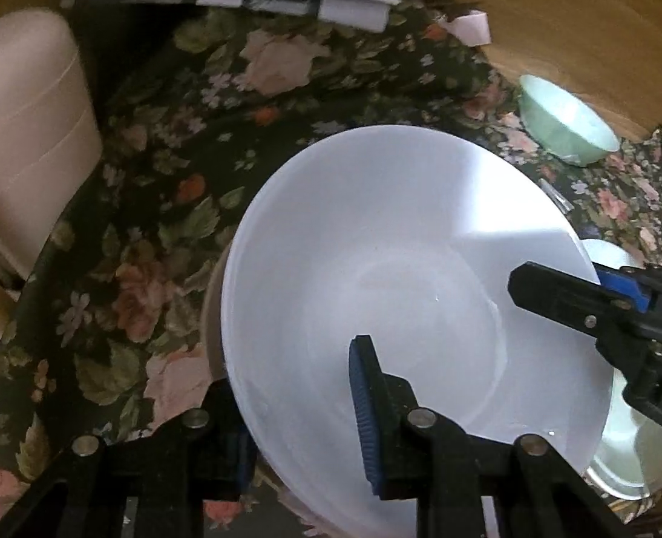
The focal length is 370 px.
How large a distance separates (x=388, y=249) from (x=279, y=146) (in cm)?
15.0

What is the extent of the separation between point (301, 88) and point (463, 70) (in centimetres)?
15.3

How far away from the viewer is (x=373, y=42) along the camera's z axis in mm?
237

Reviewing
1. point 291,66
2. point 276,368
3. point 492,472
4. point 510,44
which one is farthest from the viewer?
point 510,44

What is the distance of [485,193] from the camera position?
0.146m

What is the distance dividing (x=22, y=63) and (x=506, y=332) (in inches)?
8.60

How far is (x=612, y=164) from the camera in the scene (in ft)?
1.337

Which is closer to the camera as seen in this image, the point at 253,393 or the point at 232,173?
the point at 253,393

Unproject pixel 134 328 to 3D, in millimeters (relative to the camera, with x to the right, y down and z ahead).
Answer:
(-110, 34, 185)

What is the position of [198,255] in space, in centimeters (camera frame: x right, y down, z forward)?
(-7.5, -0.8, 20.1)

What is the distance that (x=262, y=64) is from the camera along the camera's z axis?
0.752 feet

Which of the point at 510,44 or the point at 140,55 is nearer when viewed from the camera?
the point at 140,55

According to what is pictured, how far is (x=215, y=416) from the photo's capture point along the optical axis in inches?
3.17

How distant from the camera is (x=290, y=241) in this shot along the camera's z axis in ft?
0.396

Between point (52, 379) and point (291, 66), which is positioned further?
point (291, 66)

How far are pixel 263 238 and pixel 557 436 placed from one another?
12.8cm

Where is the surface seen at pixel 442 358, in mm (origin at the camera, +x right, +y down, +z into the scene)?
(44, 35, 138)

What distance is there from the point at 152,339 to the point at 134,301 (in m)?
0.027

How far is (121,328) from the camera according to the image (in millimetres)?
179

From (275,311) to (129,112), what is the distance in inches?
8.04

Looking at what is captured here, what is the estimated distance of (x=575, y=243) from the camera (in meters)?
0.132

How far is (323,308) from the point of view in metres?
0.132

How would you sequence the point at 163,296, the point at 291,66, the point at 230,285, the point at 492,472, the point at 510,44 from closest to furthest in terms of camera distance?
1. the point at 492,472
2. the point at 230,285
3. the point at 163,296
4. the point at 291,66
5. the point at 510,44
